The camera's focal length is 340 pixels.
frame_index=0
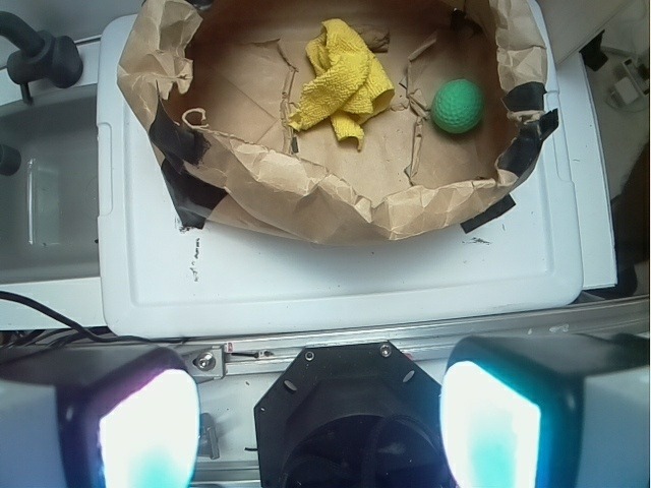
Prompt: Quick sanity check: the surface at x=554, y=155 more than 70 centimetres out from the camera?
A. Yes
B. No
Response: B

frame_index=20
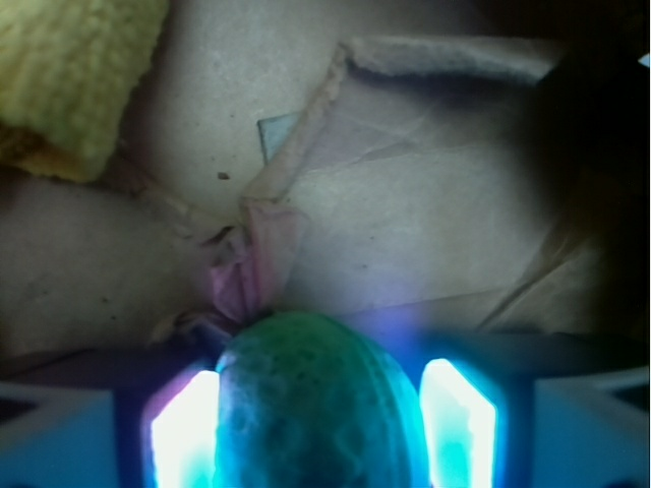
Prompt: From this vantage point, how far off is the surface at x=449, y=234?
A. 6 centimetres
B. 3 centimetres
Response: A

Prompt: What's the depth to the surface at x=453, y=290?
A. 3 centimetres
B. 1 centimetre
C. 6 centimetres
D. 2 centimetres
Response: C

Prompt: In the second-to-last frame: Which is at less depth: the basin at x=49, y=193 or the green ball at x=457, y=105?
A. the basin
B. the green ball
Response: B

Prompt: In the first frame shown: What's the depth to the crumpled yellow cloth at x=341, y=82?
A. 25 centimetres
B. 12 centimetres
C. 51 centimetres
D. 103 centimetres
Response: A

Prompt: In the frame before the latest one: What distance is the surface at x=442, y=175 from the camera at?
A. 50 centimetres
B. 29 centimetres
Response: B

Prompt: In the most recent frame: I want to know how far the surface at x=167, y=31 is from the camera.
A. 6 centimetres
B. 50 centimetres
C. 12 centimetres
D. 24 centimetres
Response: A

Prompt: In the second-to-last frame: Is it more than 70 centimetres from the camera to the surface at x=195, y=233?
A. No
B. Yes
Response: A

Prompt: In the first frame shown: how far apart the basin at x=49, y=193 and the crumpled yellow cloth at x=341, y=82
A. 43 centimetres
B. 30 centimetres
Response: B

